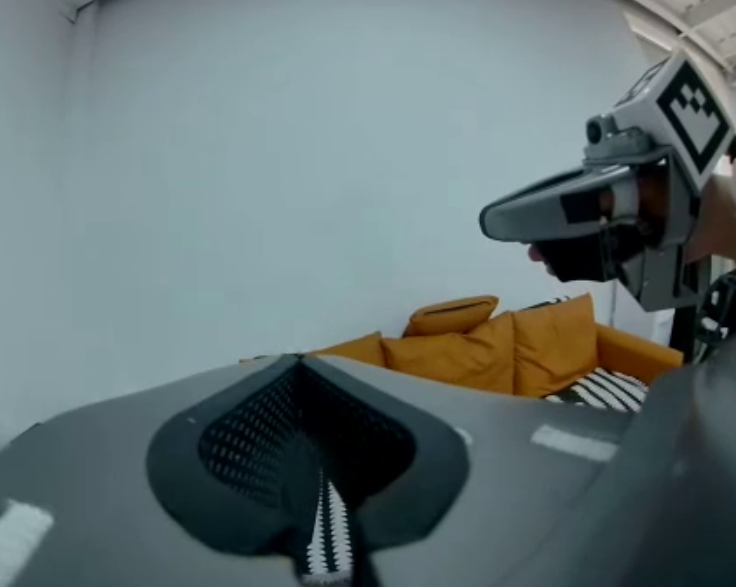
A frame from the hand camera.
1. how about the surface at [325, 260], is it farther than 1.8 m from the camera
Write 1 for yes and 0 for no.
0
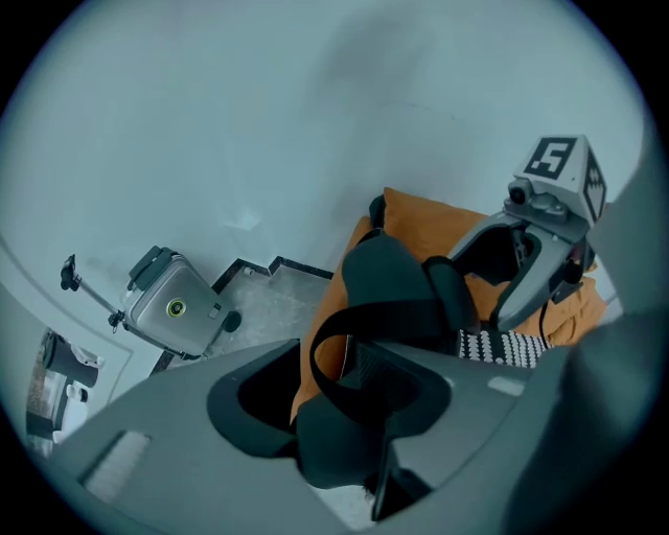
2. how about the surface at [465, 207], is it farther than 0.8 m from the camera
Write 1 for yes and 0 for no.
0
